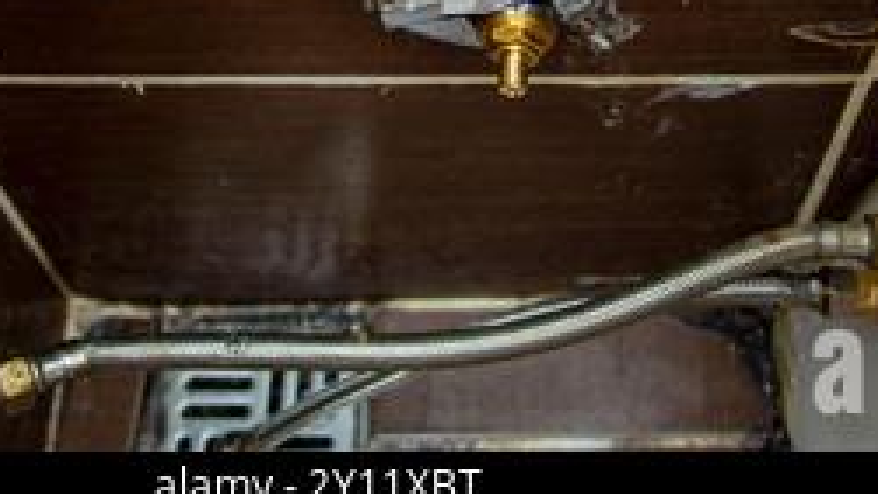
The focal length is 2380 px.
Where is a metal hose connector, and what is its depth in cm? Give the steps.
Pixel: (459, 338)
Endpoints: (5, 366), (872, 254)
Size in pixels = √((872 − 5)² + (366 − 254)²) = 874 px
Actual size ≈ 27.4 cm
Distance from the camera = focal length × actual size / size in pixels = 2380 × 27.4 / 874 = 74.6 cm
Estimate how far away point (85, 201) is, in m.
0.871
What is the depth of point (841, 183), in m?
0.836
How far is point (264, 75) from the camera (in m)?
0.776
